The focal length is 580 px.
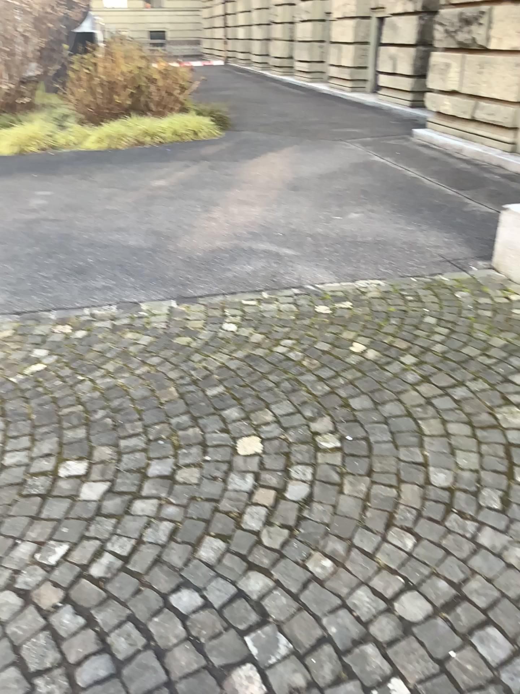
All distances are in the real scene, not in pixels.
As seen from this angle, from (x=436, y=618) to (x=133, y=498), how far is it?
103 cm

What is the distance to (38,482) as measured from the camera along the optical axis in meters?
2.07

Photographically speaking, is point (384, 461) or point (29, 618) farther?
point (384, 461)

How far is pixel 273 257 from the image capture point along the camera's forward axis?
410 cm

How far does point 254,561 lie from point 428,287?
236 cm

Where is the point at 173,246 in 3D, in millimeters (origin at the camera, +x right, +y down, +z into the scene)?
(-621, -672, 4176)

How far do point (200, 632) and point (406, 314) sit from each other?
2192 mm

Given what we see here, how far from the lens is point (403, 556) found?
1761mm

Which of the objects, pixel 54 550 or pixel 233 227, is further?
pixel 233 227

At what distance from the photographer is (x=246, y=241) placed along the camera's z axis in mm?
4418

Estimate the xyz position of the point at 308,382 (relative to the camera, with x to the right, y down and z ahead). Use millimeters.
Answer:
(229, 197, 2646)

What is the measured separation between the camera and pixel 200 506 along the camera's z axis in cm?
196

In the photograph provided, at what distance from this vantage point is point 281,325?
124 inches

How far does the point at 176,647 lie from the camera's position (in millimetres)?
1515

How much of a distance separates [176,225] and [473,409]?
10.3 ft

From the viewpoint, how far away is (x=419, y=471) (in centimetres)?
210

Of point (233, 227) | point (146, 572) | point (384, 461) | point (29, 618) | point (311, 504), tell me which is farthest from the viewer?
point (233, 227)

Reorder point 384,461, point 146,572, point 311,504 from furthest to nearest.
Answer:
1. point 384,461
2. point 311,504
3. point 146,572

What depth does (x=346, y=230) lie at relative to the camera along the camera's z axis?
4648 millimetres

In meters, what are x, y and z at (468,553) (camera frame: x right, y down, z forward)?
(0.64, 0.66, 1.77)

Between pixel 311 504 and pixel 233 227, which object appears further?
pixel 233 227

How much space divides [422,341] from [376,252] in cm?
136

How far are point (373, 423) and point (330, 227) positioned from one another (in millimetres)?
2673
